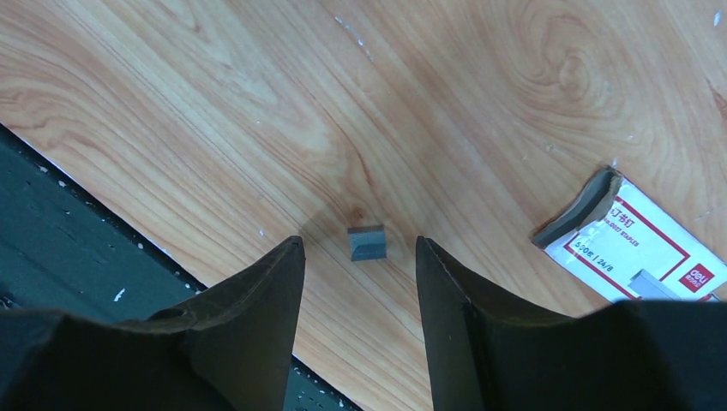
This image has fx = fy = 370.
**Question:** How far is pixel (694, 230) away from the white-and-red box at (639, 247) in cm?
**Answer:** 3.2 cm.

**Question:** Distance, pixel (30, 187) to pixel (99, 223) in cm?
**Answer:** 2.8 cm.

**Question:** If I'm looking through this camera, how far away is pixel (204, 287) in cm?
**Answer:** 16.3 cm.

